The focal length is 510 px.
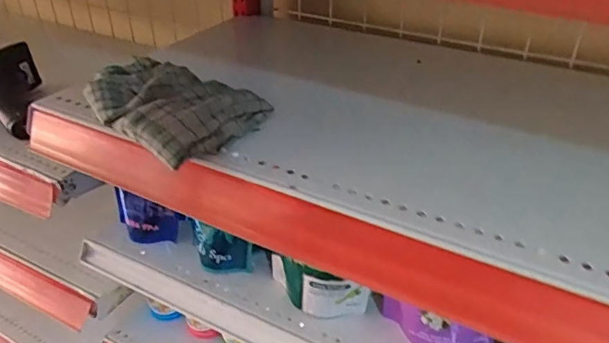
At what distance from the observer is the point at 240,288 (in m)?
0.52

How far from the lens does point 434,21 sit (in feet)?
2.00

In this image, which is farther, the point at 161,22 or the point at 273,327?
the point at 161,22

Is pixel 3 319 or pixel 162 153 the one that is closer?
pixel 162 153

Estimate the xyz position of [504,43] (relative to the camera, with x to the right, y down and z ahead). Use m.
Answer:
(0.236, -0.150, 0.594)

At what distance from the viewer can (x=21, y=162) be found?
54.3cm

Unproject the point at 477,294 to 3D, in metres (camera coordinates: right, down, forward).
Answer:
(0.105, 0.075, 0.307)

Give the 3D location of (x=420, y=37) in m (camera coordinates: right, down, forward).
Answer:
(0.149, -0.172, 0.647)

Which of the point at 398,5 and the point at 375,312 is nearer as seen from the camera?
the point at 375,312

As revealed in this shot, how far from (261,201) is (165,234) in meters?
0.23

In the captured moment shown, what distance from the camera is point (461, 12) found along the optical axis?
0.59 metres

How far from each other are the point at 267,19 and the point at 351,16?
0.461 feet

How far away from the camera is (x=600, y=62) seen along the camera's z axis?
0.55 metres

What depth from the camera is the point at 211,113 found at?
1.313 ft

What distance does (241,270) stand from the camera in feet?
1.74

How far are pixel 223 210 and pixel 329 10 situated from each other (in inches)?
15.13

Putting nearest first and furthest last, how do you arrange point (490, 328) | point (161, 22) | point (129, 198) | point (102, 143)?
1. point (490, 328)
2. point (102, 143)
3. point (129, 198)
4. point (161, 22)

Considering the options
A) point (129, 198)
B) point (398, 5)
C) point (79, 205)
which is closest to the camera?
point (129, 198)

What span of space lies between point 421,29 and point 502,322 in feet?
1.40

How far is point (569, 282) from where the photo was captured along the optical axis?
0.29 meters

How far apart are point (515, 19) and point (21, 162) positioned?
0.56 meters

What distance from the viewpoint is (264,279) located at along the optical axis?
0.53 metres

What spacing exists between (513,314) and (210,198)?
0.748 ft
